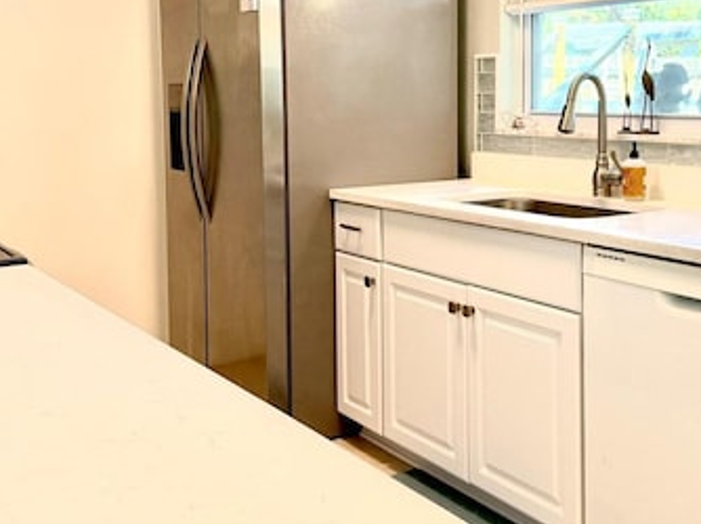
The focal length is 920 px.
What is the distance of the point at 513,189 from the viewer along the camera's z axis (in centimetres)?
316

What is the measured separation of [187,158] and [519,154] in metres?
1.21

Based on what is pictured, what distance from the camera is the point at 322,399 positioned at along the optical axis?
3.28 metres

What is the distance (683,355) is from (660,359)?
69 millimetres

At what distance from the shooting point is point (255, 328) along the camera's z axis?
10.8 feet

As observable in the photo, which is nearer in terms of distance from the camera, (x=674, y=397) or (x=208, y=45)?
(x=674, y=397)

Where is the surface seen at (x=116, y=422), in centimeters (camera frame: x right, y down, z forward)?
(-23, 15, 95)

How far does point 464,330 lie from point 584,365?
0.47m

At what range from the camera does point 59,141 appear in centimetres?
370

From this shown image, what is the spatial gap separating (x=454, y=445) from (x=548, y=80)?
133 centimetres

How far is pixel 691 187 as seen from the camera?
263 cm

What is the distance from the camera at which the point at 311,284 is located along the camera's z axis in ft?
10.5

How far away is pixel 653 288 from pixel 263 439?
1317 millimetres

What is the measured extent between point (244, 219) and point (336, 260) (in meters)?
0.35

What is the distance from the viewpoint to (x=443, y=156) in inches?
135

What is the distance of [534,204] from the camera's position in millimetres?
2902

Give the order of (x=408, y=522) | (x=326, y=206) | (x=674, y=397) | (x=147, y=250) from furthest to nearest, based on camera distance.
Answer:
(x=147, y=250) > (x=326, y=206) > (x=674, y=397) > (x=408, y=522)

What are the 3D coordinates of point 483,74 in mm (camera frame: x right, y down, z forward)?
(497, -701, 3371)

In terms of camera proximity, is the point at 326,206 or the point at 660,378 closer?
the point at 660,378

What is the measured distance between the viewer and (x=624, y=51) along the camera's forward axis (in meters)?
2.89

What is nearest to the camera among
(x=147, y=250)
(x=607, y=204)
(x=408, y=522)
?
(x=408, y=522)

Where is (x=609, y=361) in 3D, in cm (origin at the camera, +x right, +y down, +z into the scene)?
(60, 23, 212)

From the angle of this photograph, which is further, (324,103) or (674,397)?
(324,103)
